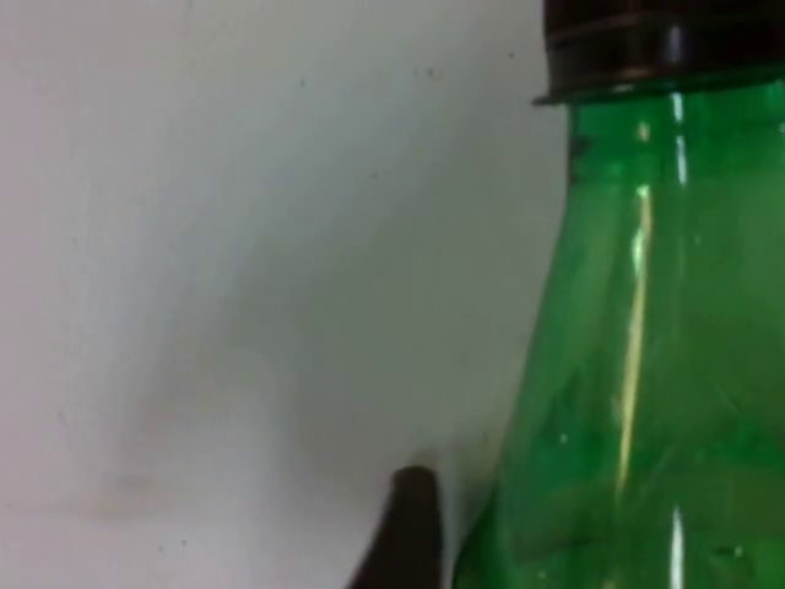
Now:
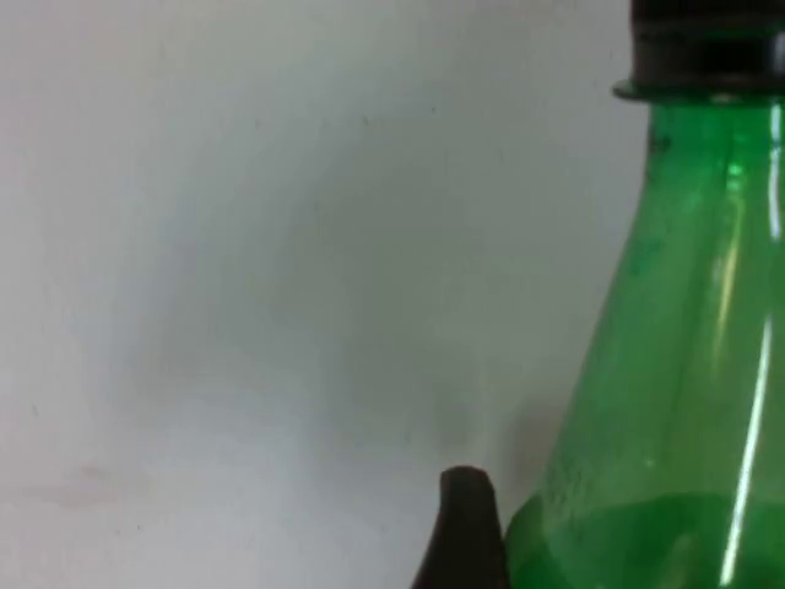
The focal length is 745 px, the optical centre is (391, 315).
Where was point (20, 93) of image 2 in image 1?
[31, 71]
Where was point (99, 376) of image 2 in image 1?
[135, 387]
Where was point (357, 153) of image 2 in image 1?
[417, 123]
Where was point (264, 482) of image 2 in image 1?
[321, 501]
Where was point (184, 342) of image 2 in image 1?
[227, 348]
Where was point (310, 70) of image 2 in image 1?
[360, 27]
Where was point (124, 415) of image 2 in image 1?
[164, 430]
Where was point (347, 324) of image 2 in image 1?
[410, 321]
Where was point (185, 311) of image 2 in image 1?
[227, 312]
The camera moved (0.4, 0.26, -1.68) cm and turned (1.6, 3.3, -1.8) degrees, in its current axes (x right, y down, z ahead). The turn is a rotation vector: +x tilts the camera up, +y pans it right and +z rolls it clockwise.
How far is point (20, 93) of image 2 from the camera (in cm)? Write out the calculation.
Same point in image 1: (31, 71)
Lens distortion: small
Without the rotation = (31, 71) rotated by (-1.6, -3.3, 1.8) degrees = (-12, 75)
Shift in x = -12 − 20 = -32 px
Pixels from centre = -12 − 391 = -403 px
Depth = (focal length × move right − pixels from centre × move ahead) ÷ shift = (745 × 0.4 − (-403) × (-1.68)) ÷ (-32) = (298 − 677.04) ÷ (-32) = -379.04 ÷ (-32) = 11.8 cm
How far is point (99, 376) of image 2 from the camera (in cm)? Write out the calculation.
Same point in image 1: (135, 387)
Lens distortion: small
Without the rotation = (135, 387) rotated by (-1.6, -3.3, 1.8) degrees = (83, 401)
Shift in y = 401 − 376 = 25 px
Pixels from centre = 401 − 315 = 86 px
Depth = (focal length × move down − pixels from centre × move ahead) ÷ shift = (745 × 0.26 − 86 × (-1.68)) ÷ 25 = (193.7 − (-144.48)) ÷ 25 = 338.18 ÷ 25 = 13.5 cm
